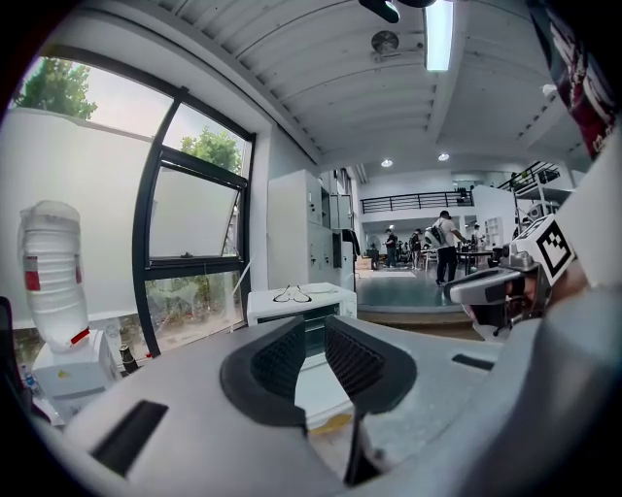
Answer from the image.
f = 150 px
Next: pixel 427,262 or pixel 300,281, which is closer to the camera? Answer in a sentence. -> Pixel 300,281 is closest.
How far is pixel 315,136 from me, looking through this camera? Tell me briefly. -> Around 1.95m.
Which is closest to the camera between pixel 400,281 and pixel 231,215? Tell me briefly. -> Pixel 231,215, I think.
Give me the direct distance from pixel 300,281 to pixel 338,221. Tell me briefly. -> approx 0.84m
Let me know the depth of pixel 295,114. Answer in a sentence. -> It's roughly 1.50m from the lens.
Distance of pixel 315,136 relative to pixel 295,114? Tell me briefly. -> Roughly 0.52m.
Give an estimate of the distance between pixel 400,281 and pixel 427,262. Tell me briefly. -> About 1.87m.
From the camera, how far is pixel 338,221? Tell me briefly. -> Somewhere near 1.63m.
